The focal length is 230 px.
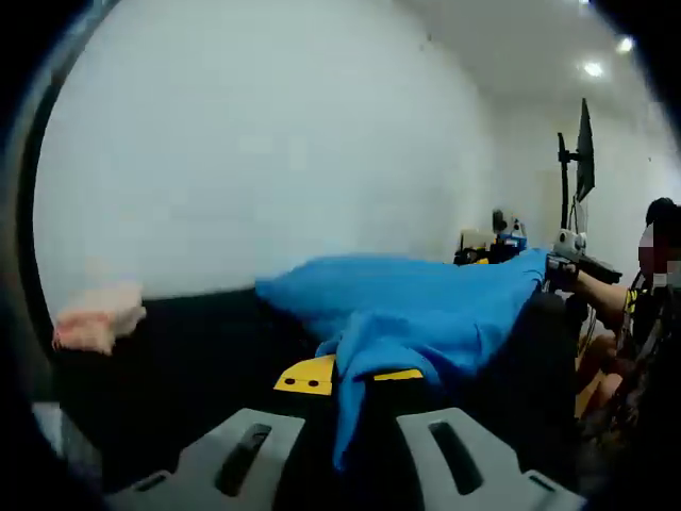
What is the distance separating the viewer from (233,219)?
481 mm

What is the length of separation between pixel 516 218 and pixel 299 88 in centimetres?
233.7

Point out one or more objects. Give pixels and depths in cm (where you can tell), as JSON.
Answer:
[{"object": "dark tabletop", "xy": [181, 351], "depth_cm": 23.1}, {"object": "blue cloth", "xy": [410, 309]}]

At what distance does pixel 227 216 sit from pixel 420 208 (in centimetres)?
80.7

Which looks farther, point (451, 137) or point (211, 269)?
point (451, 137)

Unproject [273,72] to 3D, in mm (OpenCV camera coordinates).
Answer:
(-194, -498, 439)

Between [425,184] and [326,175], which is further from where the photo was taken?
[425,184]

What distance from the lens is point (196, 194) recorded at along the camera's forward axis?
0.408 meters

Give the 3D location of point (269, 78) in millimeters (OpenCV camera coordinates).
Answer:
(-202, -475, 437)

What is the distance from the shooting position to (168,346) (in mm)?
232

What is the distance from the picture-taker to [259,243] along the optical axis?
21.12 inches

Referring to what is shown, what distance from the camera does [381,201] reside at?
791 millimetres

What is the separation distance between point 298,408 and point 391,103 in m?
0.965

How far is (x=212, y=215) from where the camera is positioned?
0.444 metres

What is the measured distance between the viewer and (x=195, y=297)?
0.414 metres

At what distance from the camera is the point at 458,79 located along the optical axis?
1.148 m

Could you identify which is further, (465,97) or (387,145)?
(465,97)

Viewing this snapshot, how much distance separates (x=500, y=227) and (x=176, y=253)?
8.243ft
